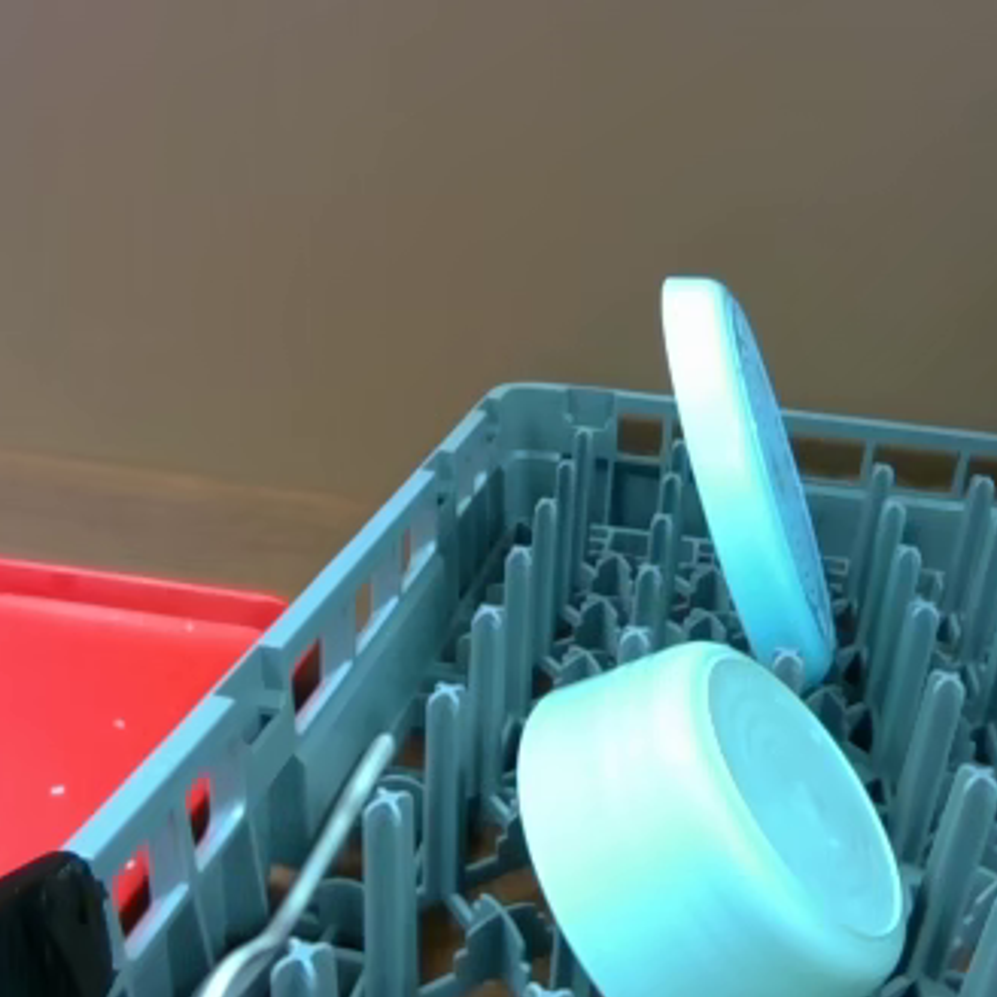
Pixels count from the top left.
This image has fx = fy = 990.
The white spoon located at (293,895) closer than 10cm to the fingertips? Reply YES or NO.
NO
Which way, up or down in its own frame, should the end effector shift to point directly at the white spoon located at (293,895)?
down
